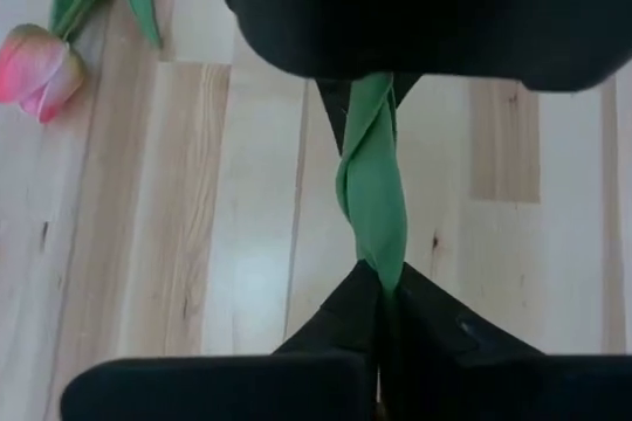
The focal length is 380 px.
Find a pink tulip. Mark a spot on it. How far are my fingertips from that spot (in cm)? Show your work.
Where the fingertips would meet: pixel (384, 280), depth ≈ 11.0 cm
Pink tulip: pixel (39, 64), depth ≈ 19.3 cm
Forward = object depth − fingertip depth = 19.3 − 11.0 = 8.3 cm
Right of the fingertips ≈ -16.9 cm
Down from the fingertips ≈ -9.6 cm
Total distance = √(forward² + right² + down²) = √(8.3² + (-16.9)² + (-9.6)²) = 21.1 cm
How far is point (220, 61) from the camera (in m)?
0.220
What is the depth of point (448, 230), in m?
0.204
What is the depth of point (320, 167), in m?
0.210
